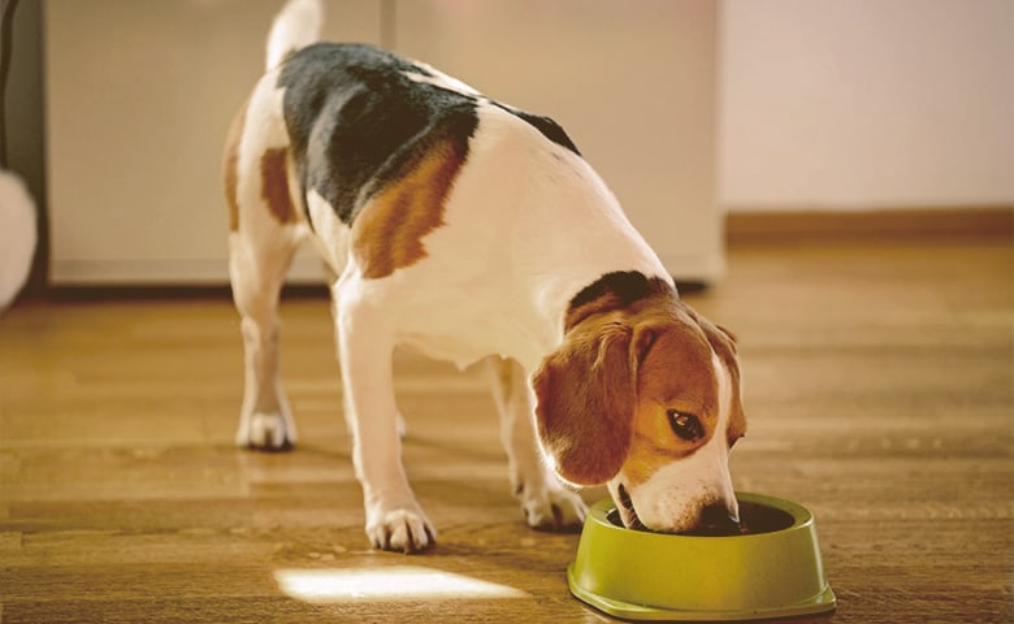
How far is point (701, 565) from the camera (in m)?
2.239
